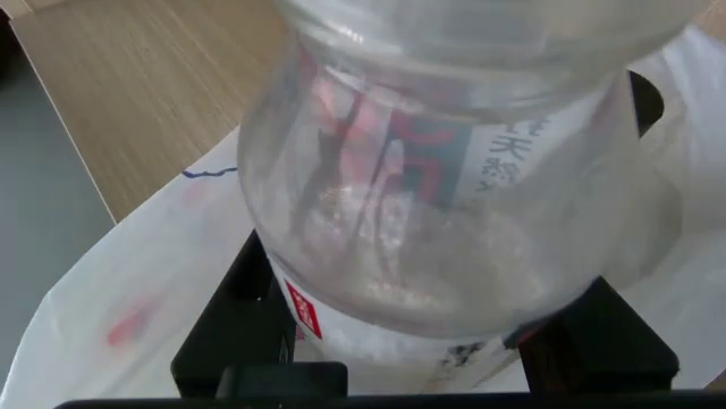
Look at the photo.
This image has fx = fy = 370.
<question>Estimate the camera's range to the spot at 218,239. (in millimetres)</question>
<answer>About 169 mm.</answer>
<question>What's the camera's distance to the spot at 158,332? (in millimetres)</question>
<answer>About 151 mm.</answer>
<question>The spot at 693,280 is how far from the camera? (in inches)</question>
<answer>About 7.5 in.</answer>
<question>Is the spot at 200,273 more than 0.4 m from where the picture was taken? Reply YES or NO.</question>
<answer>NO.</answer>
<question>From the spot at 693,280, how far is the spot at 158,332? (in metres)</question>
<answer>About 0.257 m.</answer>
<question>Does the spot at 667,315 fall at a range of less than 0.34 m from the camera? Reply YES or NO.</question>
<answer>YES.</answer>
